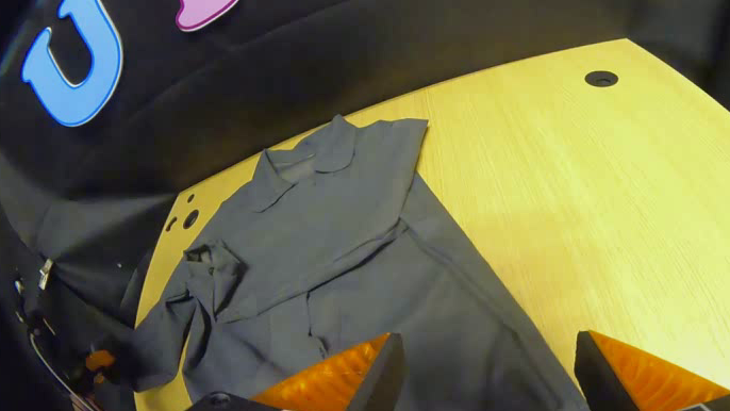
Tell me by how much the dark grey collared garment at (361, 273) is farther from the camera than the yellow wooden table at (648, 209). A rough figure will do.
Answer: My estimate is 0.13m.
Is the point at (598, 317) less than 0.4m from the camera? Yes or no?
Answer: yes
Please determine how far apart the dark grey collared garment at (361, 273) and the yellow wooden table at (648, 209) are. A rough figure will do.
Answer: Around 0.33m.
